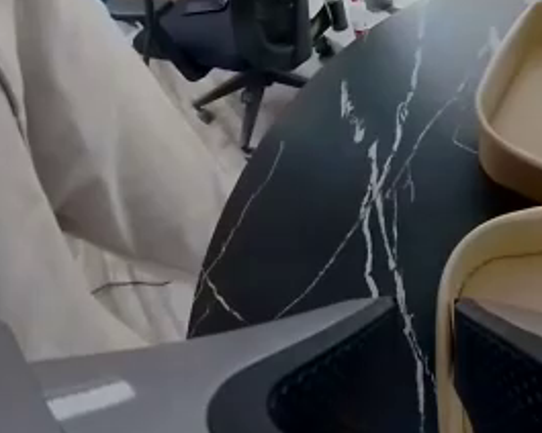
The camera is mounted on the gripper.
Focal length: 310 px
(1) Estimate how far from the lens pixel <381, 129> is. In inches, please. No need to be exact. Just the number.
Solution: 8
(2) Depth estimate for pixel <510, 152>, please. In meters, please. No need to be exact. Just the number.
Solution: 0.11
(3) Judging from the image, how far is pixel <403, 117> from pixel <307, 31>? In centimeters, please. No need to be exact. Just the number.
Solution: 80
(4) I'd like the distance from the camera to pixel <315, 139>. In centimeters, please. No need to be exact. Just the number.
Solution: 22
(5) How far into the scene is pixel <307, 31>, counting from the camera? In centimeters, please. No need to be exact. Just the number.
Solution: 83
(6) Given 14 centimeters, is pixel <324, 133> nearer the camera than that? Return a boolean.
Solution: False
